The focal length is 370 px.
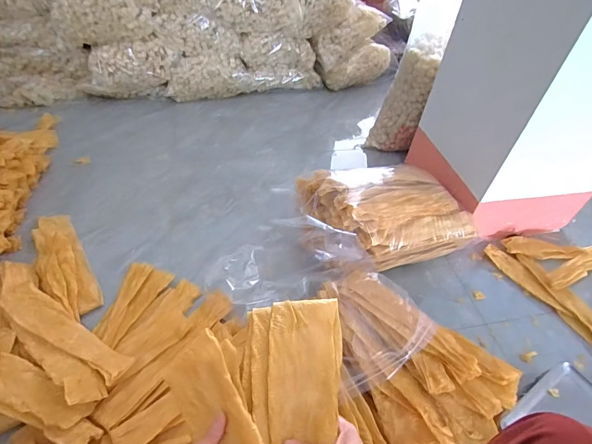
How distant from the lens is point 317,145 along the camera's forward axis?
4.823 feet

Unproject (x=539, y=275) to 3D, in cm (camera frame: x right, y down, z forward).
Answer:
(67.5, 14.8, 101.6)

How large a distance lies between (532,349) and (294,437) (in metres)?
0.750

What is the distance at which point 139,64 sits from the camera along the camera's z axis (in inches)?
54.82

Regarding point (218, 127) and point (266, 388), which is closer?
point (266, 388)

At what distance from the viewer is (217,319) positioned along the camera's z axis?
0.863 meters

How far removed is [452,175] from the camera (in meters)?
1.076

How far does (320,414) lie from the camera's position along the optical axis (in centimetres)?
42.5

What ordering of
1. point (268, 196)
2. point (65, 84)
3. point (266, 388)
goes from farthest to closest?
point (65, 84), point (268, 196), point (266, 388)

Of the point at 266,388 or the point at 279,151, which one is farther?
the point at 279,151

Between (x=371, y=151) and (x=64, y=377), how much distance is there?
117.6cm

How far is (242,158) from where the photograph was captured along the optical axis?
1.329 meters

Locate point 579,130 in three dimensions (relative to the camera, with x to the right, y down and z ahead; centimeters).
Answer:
(85.5, -27.5, 110.5)

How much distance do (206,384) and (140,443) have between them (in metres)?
0.343

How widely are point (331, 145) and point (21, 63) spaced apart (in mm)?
1176

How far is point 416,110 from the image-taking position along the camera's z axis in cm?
124.4

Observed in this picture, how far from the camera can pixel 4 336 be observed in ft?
2.509

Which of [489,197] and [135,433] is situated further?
[489,197]

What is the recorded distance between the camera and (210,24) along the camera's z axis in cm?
140.3

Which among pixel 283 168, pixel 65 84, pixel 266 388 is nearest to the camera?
pixel 266 388

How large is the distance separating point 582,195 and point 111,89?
5.377 feet

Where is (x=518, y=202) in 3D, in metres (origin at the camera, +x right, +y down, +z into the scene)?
(0.699, -0.060, 1.152)

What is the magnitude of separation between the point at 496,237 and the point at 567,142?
399 mm
